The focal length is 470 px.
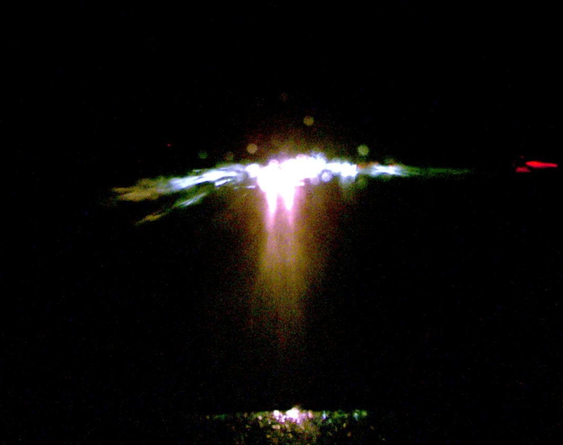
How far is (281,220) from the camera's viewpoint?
14186 mm

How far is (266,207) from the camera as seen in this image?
59.6 feet

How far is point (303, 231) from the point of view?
37.3 ft

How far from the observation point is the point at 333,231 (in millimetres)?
11429

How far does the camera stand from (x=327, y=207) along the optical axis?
691 inches

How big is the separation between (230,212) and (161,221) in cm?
279

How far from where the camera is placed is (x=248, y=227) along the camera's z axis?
41.1ft

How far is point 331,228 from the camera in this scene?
11973mm

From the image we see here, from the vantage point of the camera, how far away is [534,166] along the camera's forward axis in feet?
42.8

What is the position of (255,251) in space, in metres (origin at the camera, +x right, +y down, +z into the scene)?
(-0.50, 0.54, 9.23)

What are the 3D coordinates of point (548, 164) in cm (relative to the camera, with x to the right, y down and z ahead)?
(739, -159, 1308)

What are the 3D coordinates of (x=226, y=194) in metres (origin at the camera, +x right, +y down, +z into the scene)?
(-3.05, -1.53, 26.28)

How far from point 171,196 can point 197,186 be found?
28.8 ft

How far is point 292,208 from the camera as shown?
17.2 m
